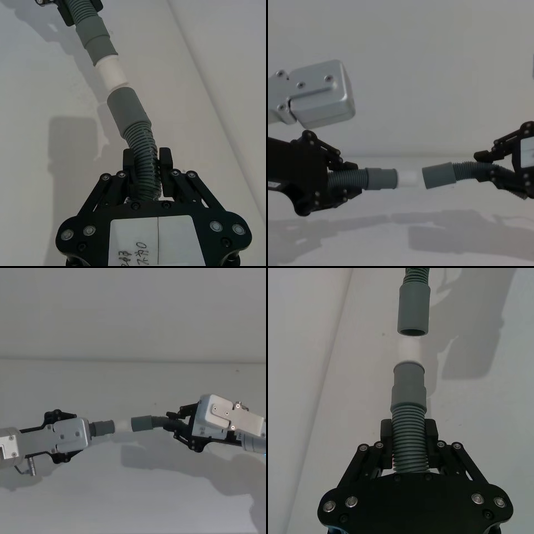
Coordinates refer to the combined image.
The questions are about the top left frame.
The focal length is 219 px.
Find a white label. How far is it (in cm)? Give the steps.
Position in the image: (157, 244)
Endpoints: (109, 240), (197, 240)
Apparent size = 197 - 109 = 88 px
Real size ≈ 4.0 cm
Distance from the camera = focal length × real size / apparent size = 219 × 4.0 / 88 = 10.0 cm
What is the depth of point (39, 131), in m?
0.21
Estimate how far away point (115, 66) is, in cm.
17.7
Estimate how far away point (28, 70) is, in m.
0.23
